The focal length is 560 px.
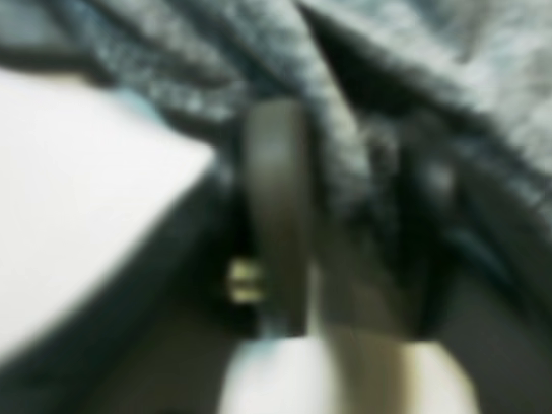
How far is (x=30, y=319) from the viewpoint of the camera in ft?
0.41

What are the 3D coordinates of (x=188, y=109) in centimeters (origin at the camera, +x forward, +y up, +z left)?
(11.7, 2.0, 1.7)

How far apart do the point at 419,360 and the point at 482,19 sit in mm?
76

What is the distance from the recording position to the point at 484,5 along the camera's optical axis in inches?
4.58

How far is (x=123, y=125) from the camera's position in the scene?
0.413 feet

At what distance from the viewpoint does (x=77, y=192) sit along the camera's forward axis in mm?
128

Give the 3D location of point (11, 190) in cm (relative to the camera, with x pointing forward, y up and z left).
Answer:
(12.9, 0.4, 5.6)

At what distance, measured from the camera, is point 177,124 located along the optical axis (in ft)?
0.40

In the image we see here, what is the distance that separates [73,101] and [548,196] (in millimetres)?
103

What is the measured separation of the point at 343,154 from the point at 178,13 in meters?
0.05

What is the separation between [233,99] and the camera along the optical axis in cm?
11.5

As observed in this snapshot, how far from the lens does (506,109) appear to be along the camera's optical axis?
0.362ft

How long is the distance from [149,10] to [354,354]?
83 millimetres

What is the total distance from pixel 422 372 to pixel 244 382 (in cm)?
3.9

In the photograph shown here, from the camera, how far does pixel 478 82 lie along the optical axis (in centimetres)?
11.2

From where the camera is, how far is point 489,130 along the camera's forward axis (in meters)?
0.11

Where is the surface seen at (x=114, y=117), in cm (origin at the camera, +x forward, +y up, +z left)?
(12.6, 2.0, 3.4)
